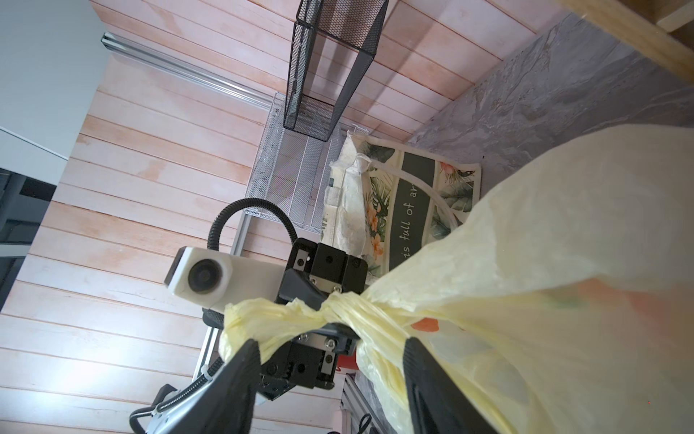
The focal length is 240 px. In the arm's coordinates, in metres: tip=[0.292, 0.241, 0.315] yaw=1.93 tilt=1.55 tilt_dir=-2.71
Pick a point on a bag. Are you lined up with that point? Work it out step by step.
Bag: pixel (401, 193)
Spot straight below the gripper: right of the picture
Offset right in the picture ≈ -0.055 m
Offset up in the picture ≈ 0.335 m
Picture right, in the arm's axes = (cos(yaw), sin(yaw)) = (cos(1.93), sin(1.93)) = (-0.352, 0.936)
Picture up, in the arm's axes = (-sin(yaw), cos(yaw)) = (-0.936, -0.352)
Move = offset right × picture right + offset up × picture up = -0.055 × (-0.352, 0.936) + 0.335 × (-0.936, -0.352) = (-0.294, -0.169) m
Target = tip + move = (0.292, 0.241) + (-0.294, -0.169) = (-0.002, 0.072) m
Length of the move = √((-0.294)² + (-0.169)²) = 0.339 m
Lined up (within 0.02 m)? 0.339 ≥ 0.02, so no
